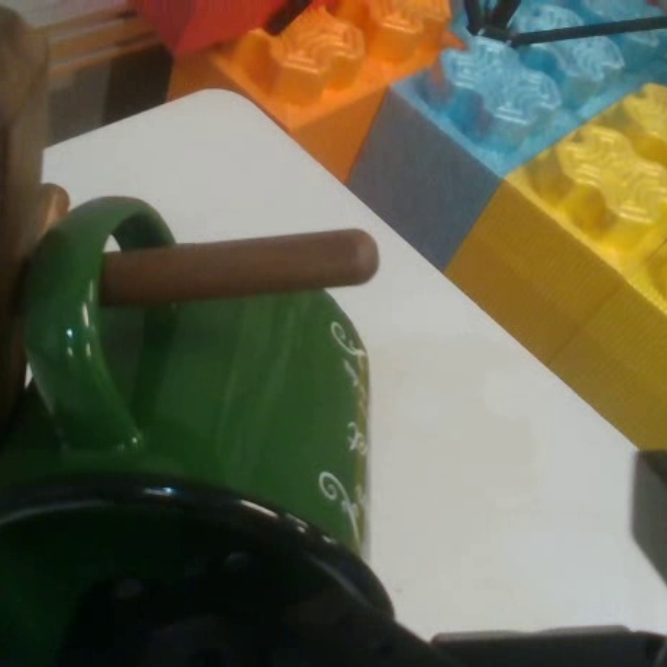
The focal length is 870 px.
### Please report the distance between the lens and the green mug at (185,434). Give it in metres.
approx. 0.155 m

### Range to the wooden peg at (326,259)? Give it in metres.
approx. 0.136 m

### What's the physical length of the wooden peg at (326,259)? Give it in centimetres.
approx. 4.7 cm

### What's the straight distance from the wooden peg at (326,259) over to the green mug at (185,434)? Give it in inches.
approx. 1.7 in

